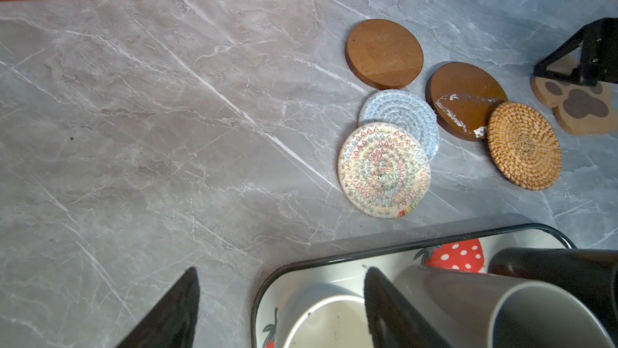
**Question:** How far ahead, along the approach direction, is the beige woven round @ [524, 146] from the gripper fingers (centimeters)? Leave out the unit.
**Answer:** 20.5

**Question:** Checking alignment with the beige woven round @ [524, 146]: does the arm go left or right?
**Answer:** right

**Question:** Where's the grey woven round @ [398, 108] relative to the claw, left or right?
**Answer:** right

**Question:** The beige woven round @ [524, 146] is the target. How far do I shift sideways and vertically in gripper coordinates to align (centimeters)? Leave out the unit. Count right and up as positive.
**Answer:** 31.2, -4.6

